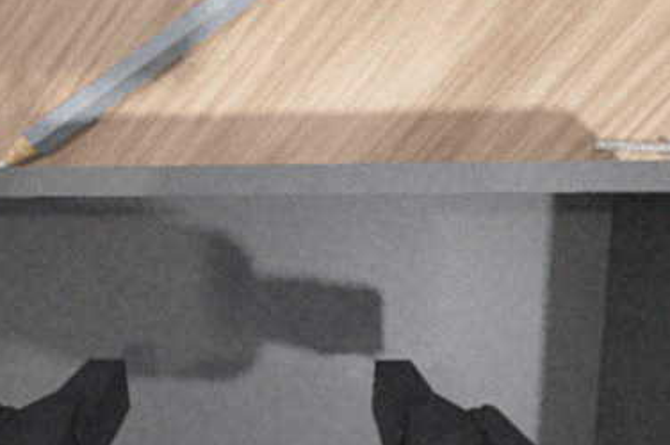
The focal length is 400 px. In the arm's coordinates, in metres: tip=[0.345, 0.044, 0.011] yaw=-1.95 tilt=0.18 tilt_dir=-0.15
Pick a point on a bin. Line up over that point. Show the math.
Bin: pixel (303, 324)
Spot straight below the gripper: (259, 348)
Offset right in the image ≈ 0.016 m
Offset up in the image ≈ 0.009 m
Image right, in the arm's axes = (cos(yaw), sin(yaw)) = (cos(-1.95), sin(-1.95)) = (-0.370, -0.929)
Image up, in the arm's axes = (-sin(yaw), cos(yaw)) = (0.929, -0.370)
Move = offset right · image right + offset up · image up = 0.016 · (-0.370, -0.929) + 0.009 · (0.929, -0.370) = (0.002, -0.018) m
New position = tip + move = (0.345, 0.044) + (0.002, -0.018) = (0.347, 0.026) m
Distance to move = √(0.002² + (-0.018)²) = 0.018 m
Lined up before the move (within 0.02 m)? 0.018 < 0.02, so yes
